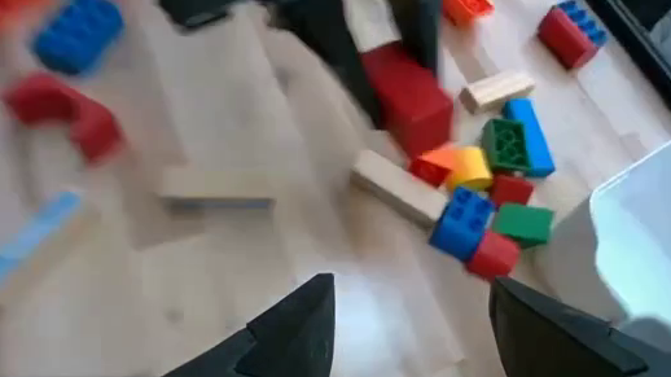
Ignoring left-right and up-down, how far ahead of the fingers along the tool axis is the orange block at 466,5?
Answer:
37.5 cm
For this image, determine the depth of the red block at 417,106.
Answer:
20.8 cm
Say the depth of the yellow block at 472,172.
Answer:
33.4 cm
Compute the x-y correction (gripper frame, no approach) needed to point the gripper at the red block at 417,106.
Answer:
right 1.0 cm, up 3.5 cm
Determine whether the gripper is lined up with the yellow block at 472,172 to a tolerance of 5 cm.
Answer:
no
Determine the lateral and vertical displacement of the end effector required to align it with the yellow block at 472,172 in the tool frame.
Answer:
right 6.5 cm, down 2.7 cm
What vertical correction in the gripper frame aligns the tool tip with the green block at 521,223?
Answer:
down 6.2 cm
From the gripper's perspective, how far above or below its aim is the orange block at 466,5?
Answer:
up 10.9 cm
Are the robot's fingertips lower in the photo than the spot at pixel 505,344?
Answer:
no
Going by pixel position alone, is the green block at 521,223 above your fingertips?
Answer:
yes
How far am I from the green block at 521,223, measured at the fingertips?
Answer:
24.0 cm
